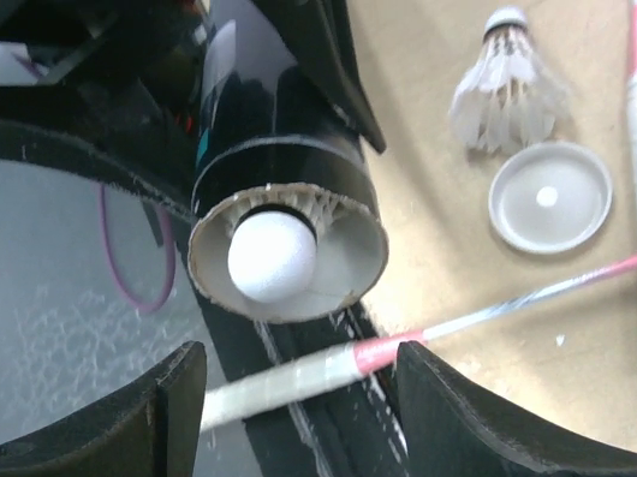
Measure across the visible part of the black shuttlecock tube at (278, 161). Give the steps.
Actual span ≈ 5.8 cm
Opposite edges: (197, 157), (365, 167)
Span in pixels = √((365 - 197)² + (167 - 157)²) = 168 px
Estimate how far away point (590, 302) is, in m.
0.296
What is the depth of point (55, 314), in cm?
52.0
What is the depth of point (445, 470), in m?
0.096
